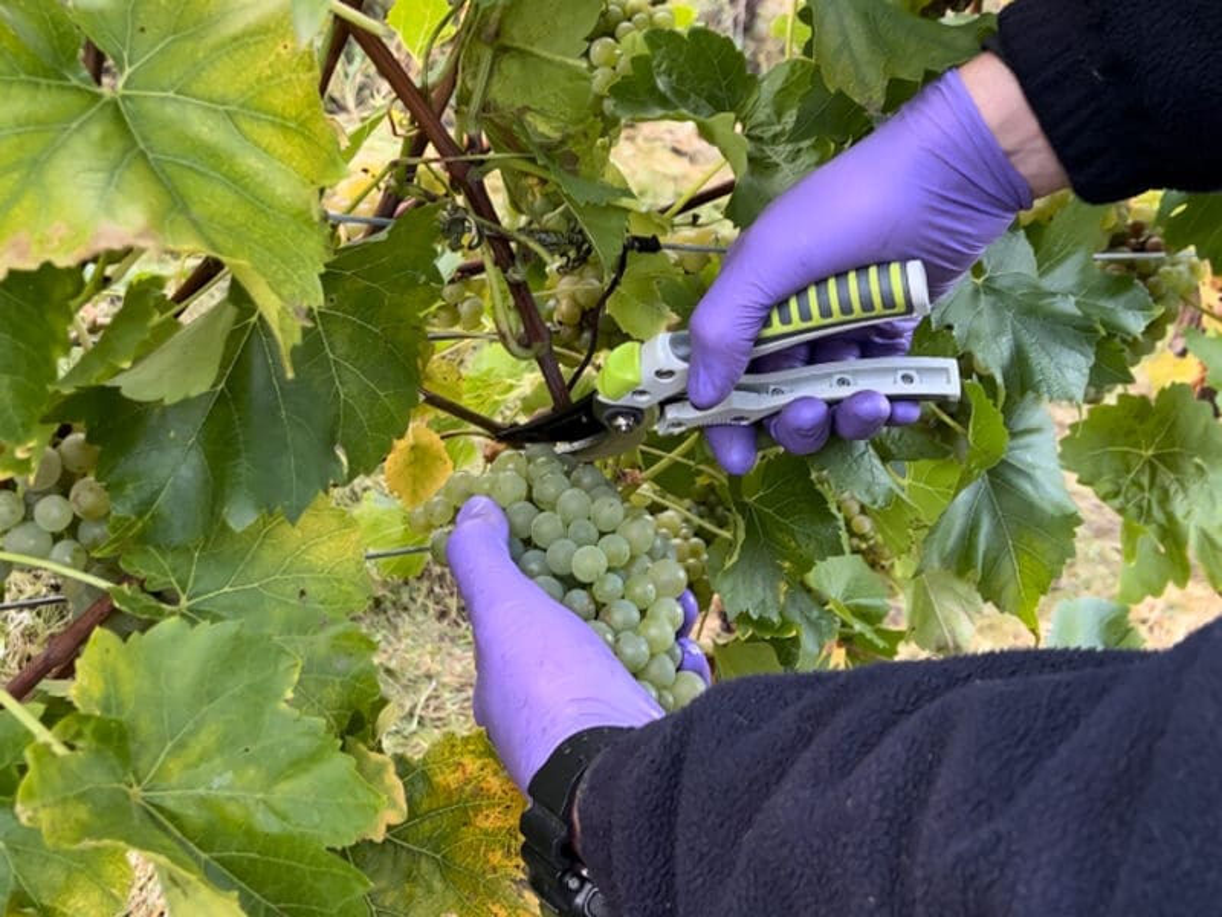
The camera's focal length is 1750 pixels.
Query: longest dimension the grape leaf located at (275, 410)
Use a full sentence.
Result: The maximum extent of the grape leaf located at (275, 410) is roughly 0.168 m.
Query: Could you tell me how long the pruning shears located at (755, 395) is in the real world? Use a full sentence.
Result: Measured along its longest side, the pruning shears located at (755, 395) is about 0.199 m.
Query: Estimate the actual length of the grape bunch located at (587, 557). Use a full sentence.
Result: Lengthwise, the grape bunch located at (587, 557) comes in at around 0.145 m.
